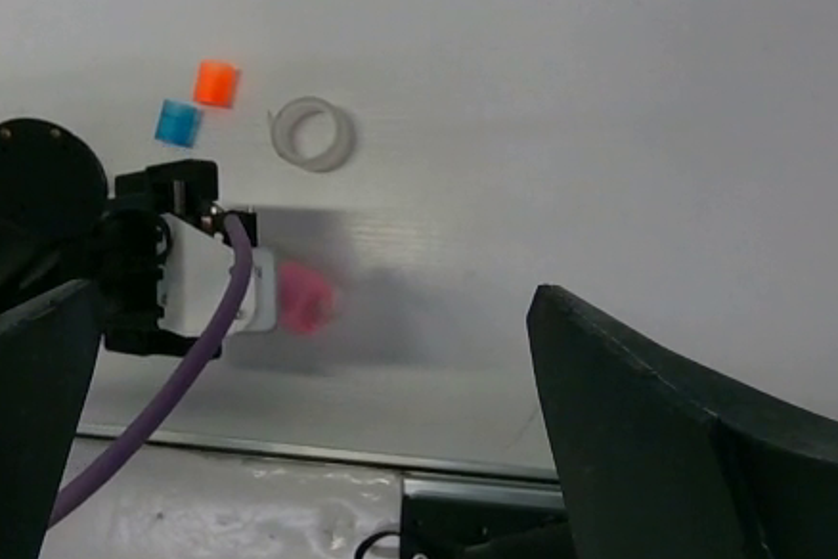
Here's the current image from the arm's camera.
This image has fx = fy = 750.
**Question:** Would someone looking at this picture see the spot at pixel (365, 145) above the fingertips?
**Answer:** yes

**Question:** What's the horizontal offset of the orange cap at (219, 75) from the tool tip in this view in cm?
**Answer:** left: 8.5

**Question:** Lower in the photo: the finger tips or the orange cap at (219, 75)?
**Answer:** the finger tips

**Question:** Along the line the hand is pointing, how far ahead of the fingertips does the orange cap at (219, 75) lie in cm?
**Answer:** 34.5

